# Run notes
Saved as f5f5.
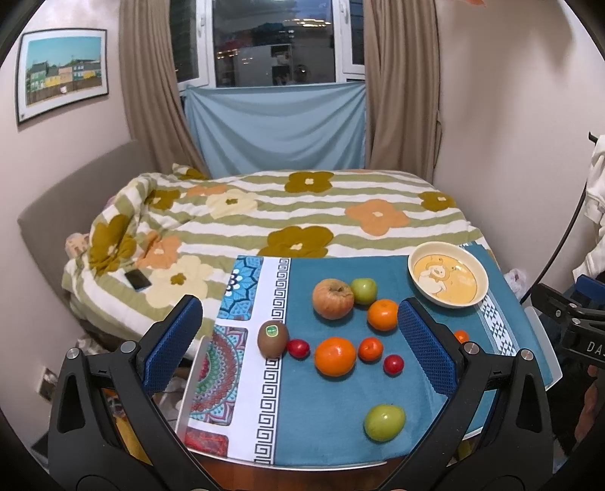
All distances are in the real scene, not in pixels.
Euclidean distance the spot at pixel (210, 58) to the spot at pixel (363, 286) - 1710 mm
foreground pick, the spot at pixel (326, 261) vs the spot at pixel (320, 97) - the spot at pixel (326, 261)
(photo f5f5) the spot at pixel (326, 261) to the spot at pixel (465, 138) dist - 1202 mm
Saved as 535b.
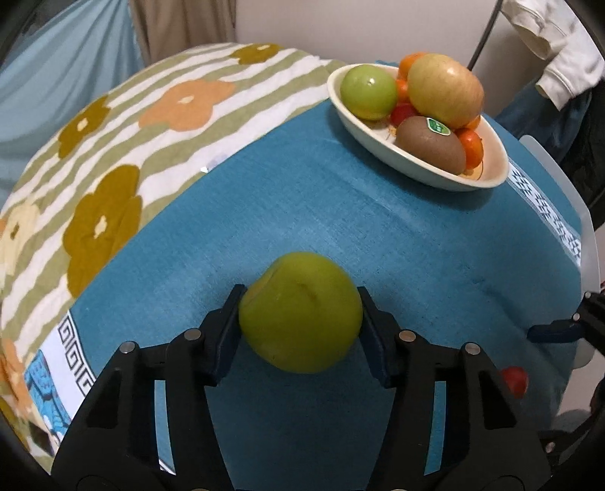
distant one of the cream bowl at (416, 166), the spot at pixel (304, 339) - the cream bowl at (416, 166)
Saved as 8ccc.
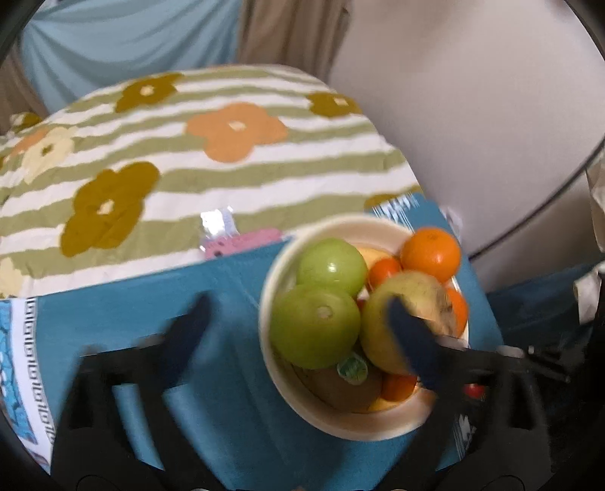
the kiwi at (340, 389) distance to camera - 124 mm
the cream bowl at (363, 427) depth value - 121 mm
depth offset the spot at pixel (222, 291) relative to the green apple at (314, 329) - 69 mm
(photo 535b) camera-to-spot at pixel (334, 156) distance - 179 mm
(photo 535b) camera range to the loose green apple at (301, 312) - 80 mm
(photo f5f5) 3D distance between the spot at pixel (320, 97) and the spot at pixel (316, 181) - 655 mm
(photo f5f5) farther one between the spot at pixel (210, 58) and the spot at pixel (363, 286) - the spot at pixel (210, 58)
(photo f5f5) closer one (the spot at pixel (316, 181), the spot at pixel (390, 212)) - the spot at pixel (390, 212)
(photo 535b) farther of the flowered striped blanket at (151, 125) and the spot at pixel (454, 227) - the flowered striped blanket at (151, 125)
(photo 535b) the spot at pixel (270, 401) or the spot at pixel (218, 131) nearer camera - the spot at pixel (270, 401)
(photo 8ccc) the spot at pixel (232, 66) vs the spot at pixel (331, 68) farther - the spot at pixel (331, 68)
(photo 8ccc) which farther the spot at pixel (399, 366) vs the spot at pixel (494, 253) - the spot at pixel (494, 253)
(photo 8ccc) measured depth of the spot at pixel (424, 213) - 284 mm
